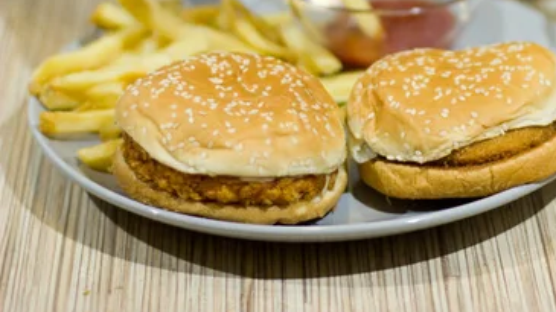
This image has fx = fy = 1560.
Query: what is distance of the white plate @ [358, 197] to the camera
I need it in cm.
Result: 71.6
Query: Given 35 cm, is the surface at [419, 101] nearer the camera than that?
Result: no
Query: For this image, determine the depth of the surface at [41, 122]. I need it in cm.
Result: 73.9
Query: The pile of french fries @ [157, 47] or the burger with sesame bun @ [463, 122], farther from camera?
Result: pile of french fries
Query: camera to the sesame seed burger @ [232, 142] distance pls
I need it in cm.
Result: 66.8
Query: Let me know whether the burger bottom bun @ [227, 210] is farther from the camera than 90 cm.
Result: no
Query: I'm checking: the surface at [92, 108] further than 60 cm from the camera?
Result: yes
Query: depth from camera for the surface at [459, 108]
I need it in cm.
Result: 69.5
